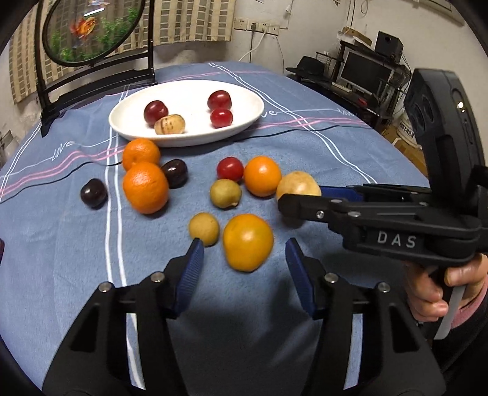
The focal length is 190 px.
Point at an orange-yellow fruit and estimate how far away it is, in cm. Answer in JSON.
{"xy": [248, 241], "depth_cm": 12.1}
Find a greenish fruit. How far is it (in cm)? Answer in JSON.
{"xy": [225, 192], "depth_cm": 16.2}
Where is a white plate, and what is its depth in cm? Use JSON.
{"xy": [244, 97], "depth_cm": 32.0}
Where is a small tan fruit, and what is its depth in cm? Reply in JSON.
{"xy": [203, 228], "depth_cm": 13.5}
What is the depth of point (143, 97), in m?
0.29
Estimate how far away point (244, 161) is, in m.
0.22
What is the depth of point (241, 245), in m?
0.12
